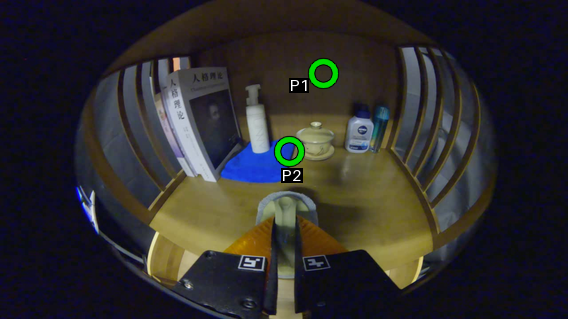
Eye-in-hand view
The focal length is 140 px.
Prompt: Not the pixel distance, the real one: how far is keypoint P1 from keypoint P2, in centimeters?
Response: 22.0

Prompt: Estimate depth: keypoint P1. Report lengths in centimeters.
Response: 24.5

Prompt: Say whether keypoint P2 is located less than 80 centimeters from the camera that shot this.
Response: Yes.

